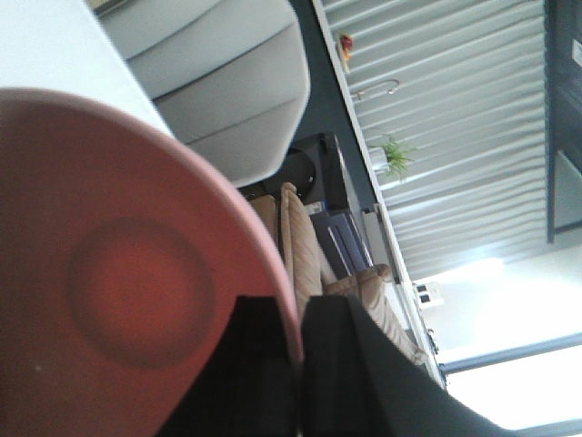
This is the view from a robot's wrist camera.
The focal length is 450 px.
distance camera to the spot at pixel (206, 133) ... 107cm.
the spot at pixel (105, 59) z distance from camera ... 47cm.
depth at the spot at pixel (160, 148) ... 12cm.
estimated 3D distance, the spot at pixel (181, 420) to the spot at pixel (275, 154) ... 99cm.
